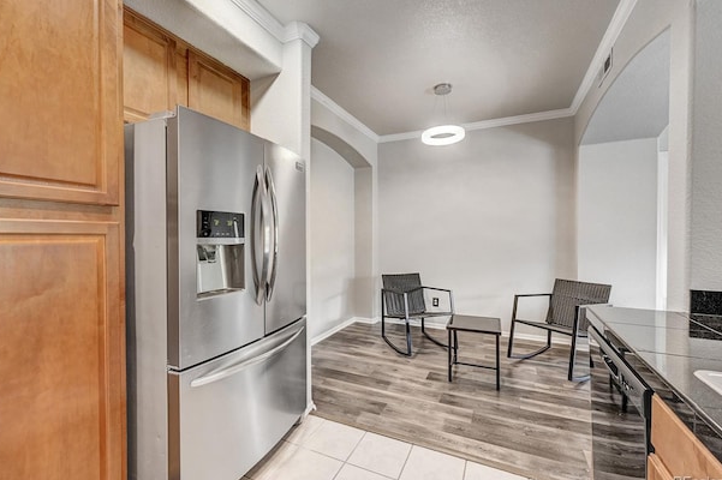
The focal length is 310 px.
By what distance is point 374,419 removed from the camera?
2.14 meters

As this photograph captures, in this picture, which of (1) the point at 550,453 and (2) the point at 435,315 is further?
(2) the point at 435,315

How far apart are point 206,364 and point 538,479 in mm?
1778

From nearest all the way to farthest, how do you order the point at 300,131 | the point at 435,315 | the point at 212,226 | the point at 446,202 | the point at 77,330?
the point at 77,330
the point at 212,226
the point at 300,131
the point at 435,315
the point at 446,202

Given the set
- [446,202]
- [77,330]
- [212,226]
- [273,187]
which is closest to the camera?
[77,330]

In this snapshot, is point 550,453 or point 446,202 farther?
point 446,202

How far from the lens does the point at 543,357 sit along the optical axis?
3.22 metres

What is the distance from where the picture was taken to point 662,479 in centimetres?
75

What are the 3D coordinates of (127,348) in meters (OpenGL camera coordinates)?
(-1.01, -0.47, -1.36)

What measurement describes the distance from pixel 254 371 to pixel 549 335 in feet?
10.1

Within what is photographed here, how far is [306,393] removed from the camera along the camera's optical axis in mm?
2144

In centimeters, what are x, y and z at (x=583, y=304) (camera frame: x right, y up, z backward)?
(217, -62, -294)

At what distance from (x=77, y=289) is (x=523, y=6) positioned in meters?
2.76

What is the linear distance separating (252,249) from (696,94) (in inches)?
80.6

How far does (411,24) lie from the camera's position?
2.10 metres

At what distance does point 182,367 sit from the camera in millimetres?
1260

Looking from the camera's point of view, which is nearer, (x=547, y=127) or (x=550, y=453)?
(x=550, y=453)

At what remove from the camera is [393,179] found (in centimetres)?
451

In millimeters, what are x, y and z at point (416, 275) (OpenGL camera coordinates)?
(746, -472, -4074)

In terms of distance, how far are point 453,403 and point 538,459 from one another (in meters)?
0.66

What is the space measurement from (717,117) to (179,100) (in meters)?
2.58

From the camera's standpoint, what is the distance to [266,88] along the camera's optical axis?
2249 millimetres

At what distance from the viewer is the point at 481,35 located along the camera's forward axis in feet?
7.27
